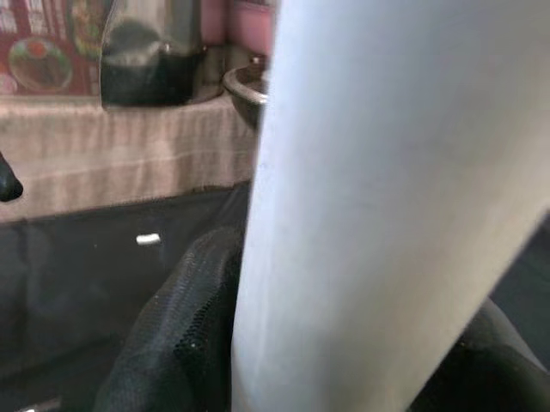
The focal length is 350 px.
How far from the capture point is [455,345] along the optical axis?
0.198ft

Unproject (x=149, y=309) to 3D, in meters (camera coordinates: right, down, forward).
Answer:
(-0.023, 0.019, 0.063)

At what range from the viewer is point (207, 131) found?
754 millimetres

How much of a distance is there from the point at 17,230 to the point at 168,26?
437 mm

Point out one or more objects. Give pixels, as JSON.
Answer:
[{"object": "leg", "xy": [387, 198]}]

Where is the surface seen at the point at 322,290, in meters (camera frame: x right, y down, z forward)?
(0.007, 0.013, 0.053)

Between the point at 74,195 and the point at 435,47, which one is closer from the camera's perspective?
the point at 435,47

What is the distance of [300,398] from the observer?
0.06 metres

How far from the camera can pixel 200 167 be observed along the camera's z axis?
789 mm

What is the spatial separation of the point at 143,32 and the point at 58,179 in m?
0.31

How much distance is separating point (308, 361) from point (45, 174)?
71.6 cm

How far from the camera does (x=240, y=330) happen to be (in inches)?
2.46

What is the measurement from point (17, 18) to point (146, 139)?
0.26 metres

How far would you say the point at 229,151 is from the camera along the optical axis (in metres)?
0.81

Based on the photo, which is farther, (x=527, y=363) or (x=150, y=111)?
(x=150, y=111)

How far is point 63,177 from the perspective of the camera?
64.6 centimetres

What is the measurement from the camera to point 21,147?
1.933 feet
